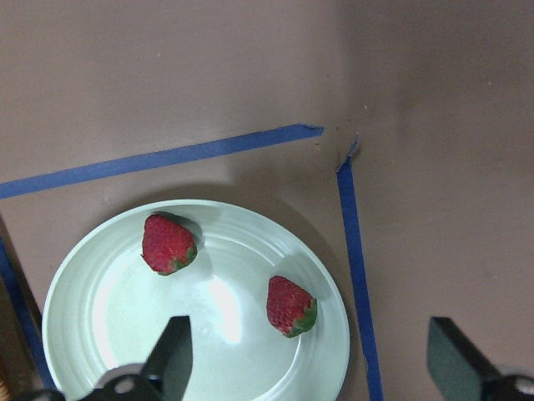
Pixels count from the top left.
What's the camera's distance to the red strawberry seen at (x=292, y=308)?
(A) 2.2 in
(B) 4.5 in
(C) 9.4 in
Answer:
(C) 9.4 in
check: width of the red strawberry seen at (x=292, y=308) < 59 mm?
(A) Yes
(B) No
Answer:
(A) Yes
